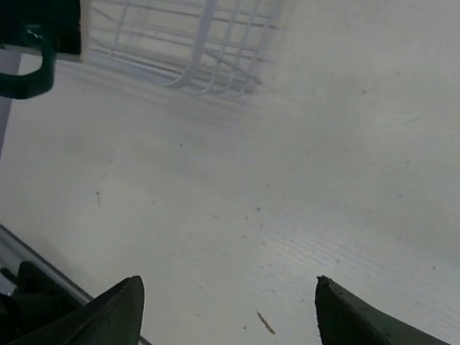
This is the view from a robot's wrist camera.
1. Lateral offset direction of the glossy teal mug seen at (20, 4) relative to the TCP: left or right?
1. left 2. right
1
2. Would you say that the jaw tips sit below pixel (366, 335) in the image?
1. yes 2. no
2
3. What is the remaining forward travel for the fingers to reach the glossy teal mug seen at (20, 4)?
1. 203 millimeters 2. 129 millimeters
2
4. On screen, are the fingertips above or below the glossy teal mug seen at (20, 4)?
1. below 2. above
1
